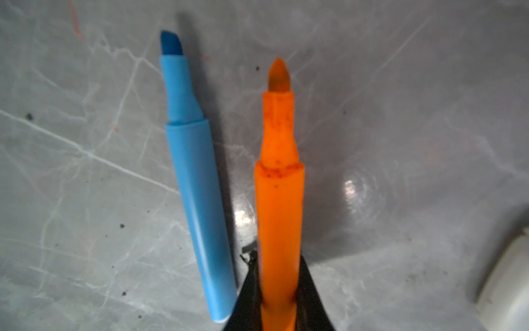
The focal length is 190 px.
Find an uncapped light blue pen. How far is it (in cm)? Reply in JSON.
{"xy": [194, 186], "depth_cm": 6.9}
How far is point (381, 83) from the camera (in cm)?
6.5
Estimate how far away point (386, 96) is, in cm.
6.6
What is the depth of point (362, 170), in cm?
7.6
